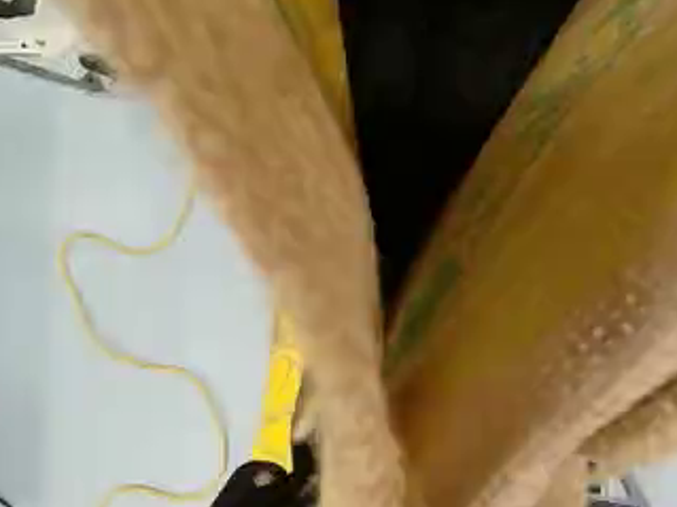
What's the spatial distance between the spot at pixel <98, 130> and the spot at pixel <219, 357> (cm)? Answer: The distance separating the spot at pixel <98, 130> and the spot at pixel <219, 357> is roughly 68cm.
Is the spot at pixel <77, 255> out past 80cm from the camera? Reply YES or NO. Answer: YES
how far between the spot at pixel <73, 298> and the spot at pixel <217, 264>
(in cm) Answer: The vector from the spot at pixel <73, 298> to the spot at pixel <217, 264> has a length of 46cm.
